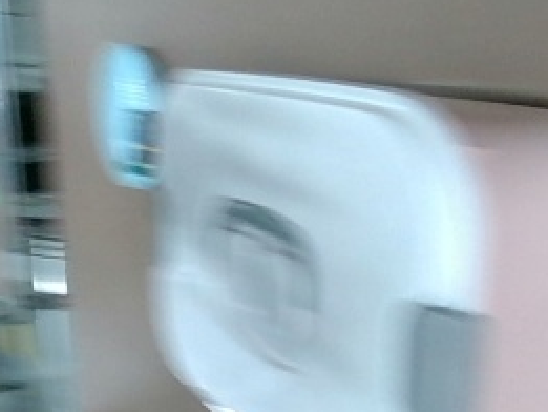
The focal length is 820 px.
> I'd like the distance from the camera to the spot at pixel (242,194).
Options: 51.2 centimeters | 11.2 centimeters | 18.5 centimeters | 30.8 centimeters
51.2 centimeters
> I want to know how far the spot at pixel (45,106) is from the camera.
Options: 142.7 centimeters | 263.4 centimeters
142.7 centimeters
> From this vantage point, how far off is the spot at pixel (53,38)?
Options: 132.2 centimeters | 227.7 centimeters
132.2 centimeters
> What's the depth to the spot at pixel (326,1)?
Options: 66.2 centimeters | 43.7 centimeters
66.2 centimeters
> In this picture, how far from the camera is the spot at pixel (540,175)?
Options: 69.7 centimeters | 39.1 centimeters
39.1 centimeters
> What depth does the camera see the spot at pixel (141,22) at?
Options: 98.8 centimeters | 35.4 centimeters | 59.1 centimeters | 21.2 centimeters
98.8 centimeters
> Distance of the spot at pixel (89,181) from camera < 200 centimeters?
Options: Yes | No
Yes
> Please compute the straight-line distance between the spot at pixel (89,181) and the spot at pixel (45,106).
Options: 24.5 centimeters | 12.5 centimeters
24.5 centimeters
